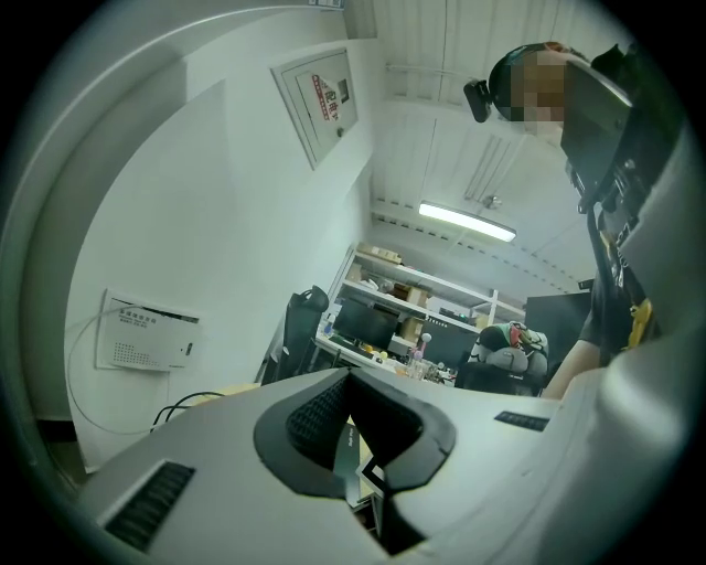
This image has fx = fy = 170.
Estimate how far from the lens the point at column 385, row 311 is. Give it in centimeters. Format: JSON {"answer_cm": 248.8}
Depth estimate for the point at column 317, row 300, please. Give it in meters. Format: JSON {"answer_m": 1.194}
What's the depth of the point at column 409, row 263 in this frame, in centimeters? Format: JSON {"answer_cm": 304.0}
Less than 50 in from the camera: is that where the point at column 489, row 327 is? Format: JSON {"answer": true}
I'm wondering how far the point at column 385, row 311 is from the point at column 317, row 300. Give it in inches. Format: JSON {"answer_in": 60.8}
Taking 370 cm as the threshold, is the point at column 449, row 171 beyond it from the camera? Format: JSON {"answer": false}
